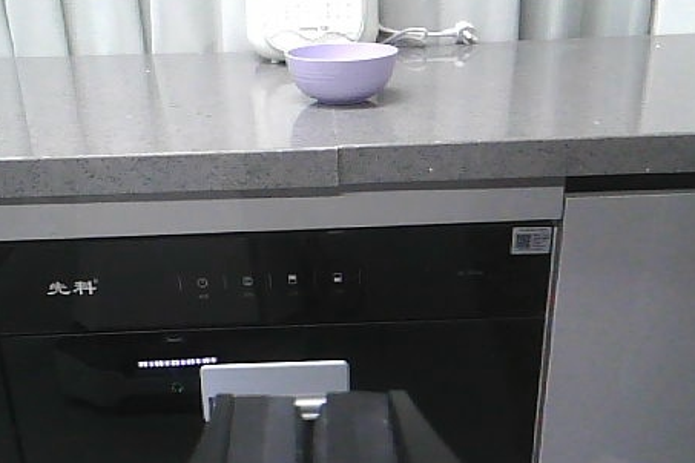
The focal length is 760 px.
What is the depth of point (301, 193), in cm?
75.5
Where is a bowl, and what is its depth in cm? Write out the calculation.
Position in the image: (335, 72)
Endpoints: (290, 73), (391, 73)
Apparent size = 391 - 290 = 101 px
Real size ~ 11.7 cm
Depth = focal length * real size / apparent size = 760 * 11.7 / 101 = 88.0 cm
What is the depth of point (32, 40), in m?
1.322
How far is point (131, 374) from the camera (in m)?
0.840
